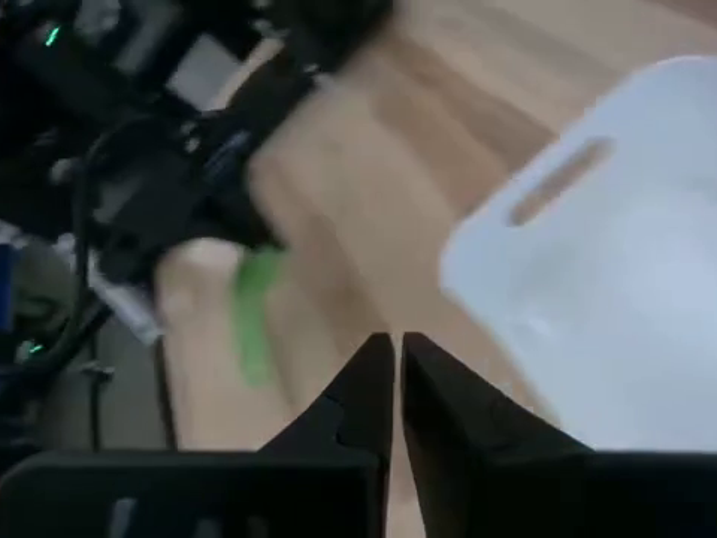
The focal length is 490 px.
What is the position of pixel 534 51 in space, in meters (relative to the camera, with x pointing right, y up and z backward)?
(0.124, 0.154, -0.345)

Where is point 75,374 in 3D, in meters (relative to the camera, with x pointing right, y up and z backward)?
(-1.433, -0.533, -2.397)

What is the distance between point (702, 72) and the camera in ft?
0.605

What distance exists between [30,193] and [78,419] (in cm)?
215.1

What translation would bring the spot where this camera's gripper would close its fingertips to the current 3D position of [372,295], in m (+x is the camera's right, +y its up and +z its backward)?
(0.002, 0.000, -0.245)

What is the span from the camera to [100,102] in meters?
0.285

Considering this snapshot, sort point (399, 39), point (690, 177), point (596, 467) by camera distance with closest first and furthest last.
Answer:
point (596, 467)
point (690, 177)
point (399, 39)

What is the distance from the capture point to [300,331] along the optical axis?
0.386 meters

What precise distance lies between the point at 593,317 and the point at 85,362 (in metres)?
2.549

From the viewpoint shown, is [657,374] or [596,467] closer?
[596,467]

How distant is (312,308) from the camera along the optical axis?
38.7cm

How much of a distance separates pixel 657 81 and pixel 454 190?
15.5 cm

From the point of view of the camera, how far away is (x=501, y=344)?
278mm

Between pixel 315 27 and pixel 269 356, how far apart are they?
0.325 metres

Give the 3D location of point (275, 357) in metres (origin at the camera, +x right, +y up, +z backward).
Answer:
(-0.068, -0.072, -0.392)

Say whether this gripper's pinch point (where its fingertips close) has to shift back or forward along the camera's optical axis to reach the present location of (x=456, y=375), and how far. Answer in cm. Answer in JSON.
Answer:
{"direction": "back", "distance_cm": 2.7}

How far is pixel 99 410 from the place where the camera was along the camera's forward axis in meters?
2.128

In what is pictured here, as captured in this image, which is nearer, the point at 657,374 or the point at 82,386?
the point at 657,374

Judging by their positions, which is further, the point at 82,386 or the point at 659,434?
the point at 82,386

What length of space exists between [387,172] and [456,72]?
0.312 ft

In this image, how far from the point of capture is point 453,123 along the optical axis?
1.208 feet

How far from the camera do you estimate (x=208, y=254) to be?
1.683ft

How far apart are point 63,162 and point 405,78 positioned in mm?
353

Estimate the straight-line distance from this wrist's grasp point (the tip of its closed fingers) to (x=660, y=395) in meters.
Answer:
0.168

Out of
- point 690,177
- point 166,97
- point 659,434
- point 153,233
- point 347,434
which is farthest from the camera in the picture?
point 166,97

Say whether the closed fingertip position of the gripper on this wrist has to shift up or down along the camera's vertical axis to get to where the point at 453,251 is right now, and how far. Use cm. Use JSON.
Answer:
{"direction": "up", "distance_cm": 2.7}

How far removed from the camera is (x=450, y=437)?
0.227 feet
